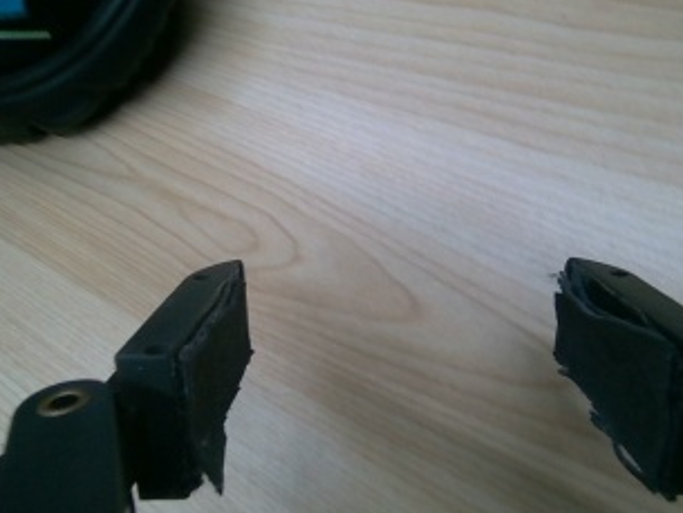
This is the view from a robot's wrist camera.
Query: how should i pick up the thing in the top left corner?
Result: get a gentle grip on its thick curved edge and lift it slowly.
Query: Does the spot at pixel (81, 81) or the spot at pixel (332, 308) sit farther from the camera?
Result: The spot at pixel (81, 81) lies farther out.
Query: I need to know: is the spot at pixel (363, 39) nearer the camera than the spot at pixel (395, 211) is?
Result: nope
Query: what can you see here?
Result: a wood-grain surface, two black gripper fingers, part of a rounded black object
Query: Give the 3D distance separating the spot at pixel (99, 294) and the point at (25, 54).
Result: Best guess: 3 in.
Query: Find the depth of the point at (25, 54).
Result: The depth is 6 in.
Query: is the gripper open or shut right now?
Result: open, with nothing between the jaws
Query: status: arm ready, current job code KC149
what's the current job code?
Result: the current job code is KC149.
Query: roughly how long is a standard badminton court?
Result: a standard badminton court is about 13.4 metres long.
